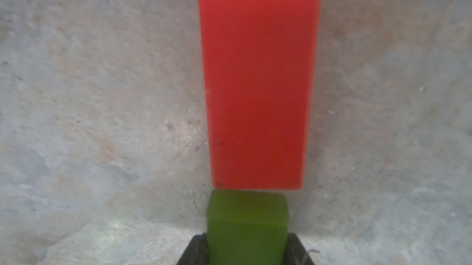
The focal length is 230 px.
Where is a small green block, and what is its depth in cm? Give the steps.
Position in the image: (247, 236)
Endpoints: (207, 232), (287, 240)
Apparent size = √((287 - 207)² + (240 - 232)²) = 80 px
True size ≈ 2.9 cm
Depth = focal length × true size / apparent size = 230 × 2.9 / 80 = 8.3 cm
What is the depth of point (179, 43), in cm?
7.6
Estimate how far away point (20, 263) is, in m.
0.125
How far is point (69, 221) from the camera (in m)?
0.112
